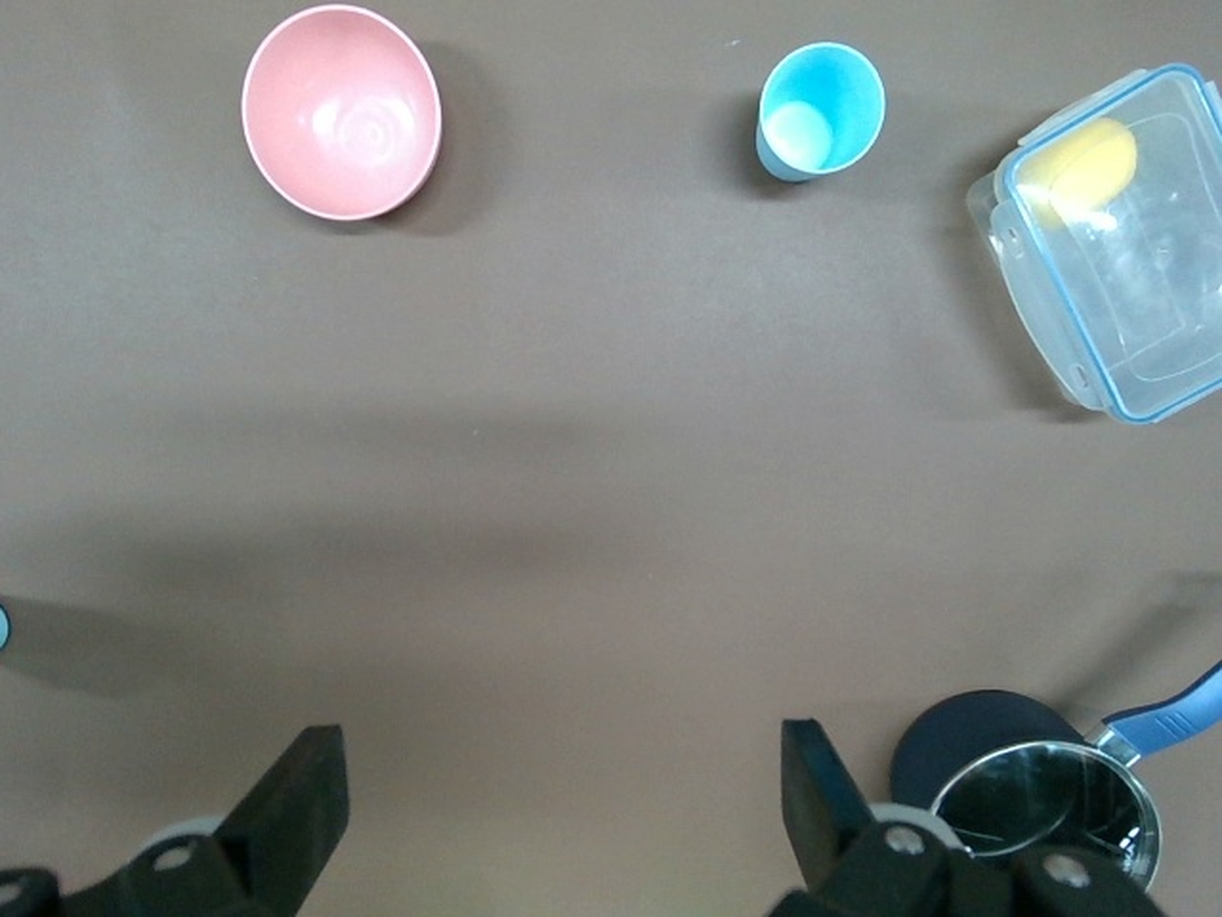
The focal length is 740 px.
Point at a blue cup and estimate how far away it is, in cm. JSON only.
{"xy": [821, 100], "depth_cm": 50.5}
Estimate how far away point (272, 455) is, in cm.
58.4
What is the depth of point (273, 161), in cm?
50.4
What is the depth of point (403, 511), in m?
0.588
